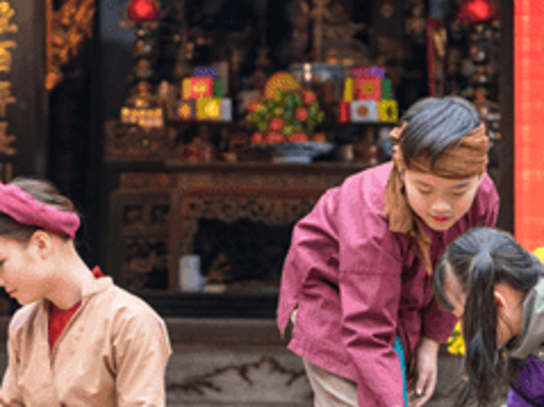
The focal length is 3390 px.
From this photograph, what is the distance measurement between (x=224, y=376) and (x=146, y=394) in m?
6.77

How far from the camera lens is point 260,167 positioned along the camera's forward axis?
2094cm

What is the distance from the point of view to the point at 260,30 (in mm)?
23586

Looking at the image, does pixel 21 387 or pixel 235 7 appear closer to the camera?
pixel 21 387

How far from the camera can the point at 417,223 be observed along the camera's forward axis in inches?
347

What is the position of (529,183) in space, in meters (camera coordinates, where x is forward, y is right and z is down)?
(13.20, 1.00, -0.08)

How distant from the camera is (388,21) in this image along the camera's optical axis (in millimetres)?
23561

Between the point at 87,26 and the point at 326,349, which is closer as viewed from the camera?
the point at 326,349

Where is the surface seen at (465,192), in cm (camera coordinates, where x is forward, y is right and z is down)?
(845, 48, -3)

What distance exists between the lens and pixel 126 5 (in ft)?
75.9

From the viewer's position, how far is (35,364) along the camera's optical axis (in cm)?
889

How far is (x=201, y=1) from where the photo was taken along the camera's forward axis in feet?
77.3

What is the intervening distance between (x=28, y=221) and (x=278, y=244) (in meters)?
13.7

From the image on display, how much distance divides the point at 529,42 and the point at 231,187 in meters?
7.81

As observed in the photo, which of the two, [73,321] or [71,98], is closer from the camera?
[73,321]

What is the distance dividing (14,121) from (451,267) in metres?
8.97

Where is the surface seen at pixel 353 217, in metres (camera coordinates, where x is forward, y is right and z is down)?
(8.90, 0.21, 0.04)

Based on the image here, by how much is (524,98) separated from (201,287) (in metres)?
8.25

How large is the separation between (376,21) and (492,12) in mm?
1023

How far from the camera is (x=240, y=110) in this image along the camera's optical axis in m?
22.7

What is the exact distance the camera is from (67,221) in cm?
867
